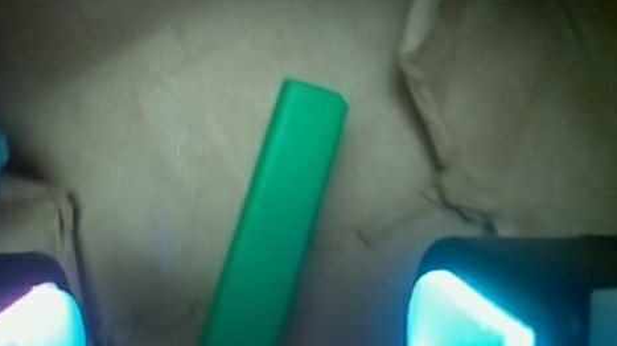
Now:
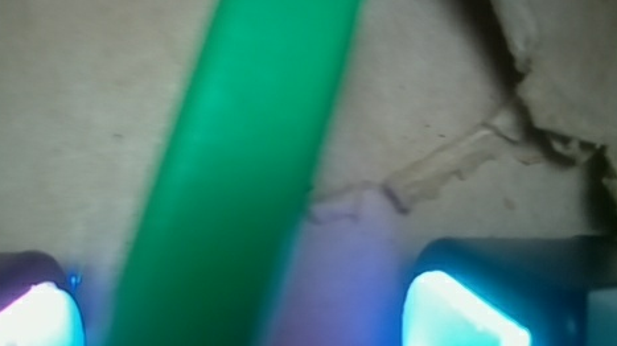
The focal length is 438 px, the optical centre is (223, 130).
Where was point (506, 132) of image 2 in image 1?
[434, 200]
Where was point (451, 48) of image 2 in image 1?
[406, 141]
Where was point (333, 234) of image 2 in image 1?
[325, 255]
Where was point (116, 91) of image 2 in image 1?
[197, 165]
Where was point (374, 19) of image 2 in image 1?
[358, 121]
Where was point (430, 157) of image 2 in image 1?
[387, 211]
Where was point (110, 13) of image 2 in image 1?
[191, 115]
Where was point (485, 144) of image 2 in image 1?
[422, 206]
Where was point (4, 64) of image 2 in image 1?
[127, 146]
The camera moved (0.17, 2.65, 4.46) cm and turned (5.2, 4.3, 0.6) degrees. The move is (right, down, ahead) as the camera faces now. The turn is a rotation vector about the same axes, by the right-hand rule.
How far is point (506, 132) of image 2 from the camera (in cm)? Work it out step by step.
Same point in image 1: (434, 200)
Lens distortion: too large to triangulate
Estimated depth ≈ 6.8 cm
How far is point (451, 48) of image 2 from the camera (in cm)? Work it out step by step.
Same point in image 1: (406, 141)
Lens distortion: small
Corrected for the turn = (406, 141) rotated by (-5.2, -4.3, -0.6) degrees = (370, 178)
Shift in y = 178 - 48 = 130 px
Pixels from centre = 178 - 130 = 48 px
Depth = (focal length * move down - pixels from centre * move ahead) / shift = (438 * 2.65 - 48 * 4.46) / 130 = (1160.7 - 214.08) / 130 = 946.62 / 130 = 7.3 cm
